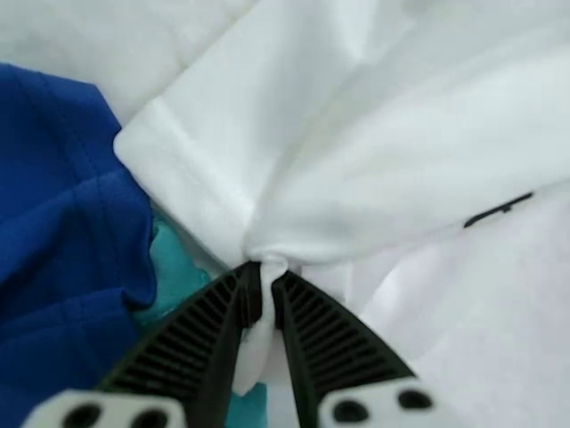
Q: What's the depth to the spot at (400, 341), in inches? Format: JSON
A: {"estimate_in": 5.0}
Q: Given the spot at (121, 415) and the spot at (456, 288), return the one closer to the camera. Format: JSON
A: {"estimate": "spot at (121, 415)"}
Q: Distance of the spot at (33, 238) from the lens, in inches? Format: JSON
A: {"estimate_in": 4.8}
